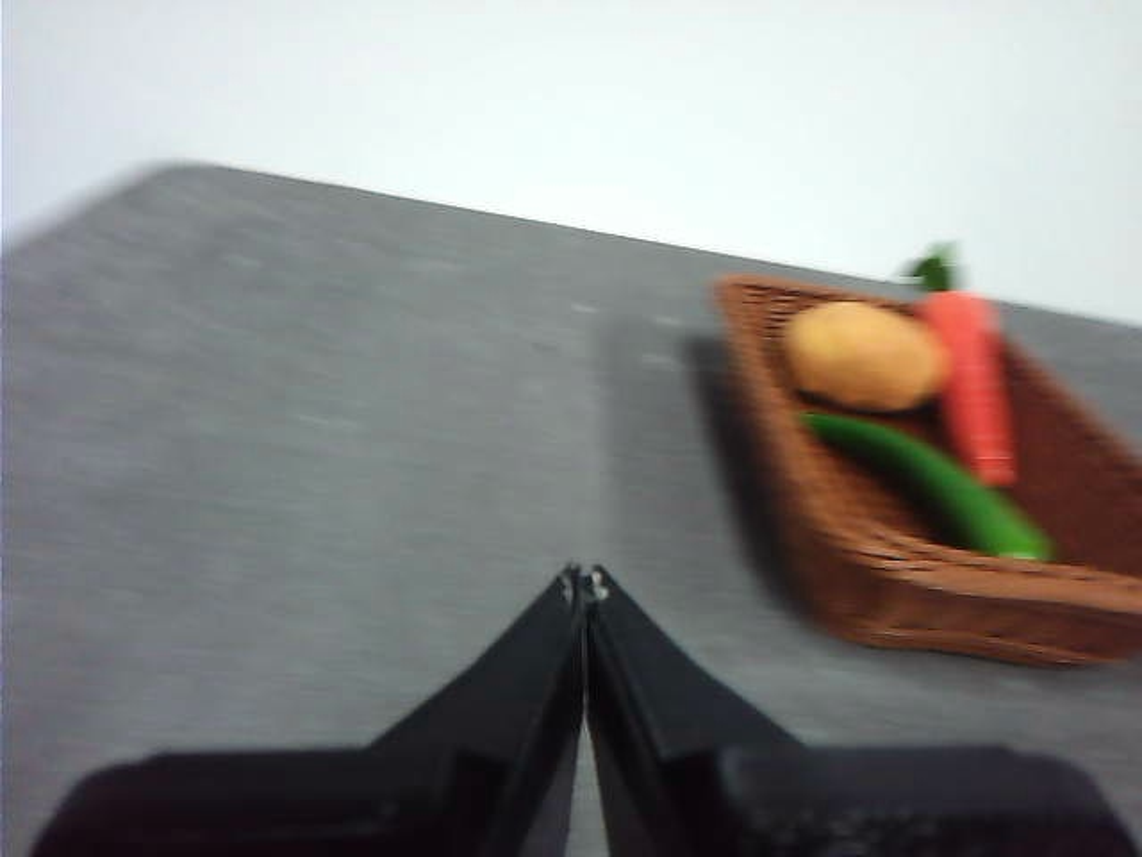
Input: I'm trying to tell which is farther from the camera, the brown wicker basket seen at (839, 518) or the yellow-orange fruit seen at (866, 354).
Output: The yellow-orange fruit.
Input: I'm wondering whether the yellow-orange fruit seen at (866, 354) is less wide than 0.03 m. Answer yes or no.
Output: No.
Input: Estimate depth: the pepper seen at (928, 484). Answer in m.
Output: 0.386 m.
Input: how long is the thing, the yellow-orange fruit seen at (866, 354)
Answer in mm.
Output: 97 mm.
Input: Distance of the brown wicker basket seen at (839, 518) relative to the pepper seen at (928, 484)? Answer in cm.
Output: 12.1 cm.
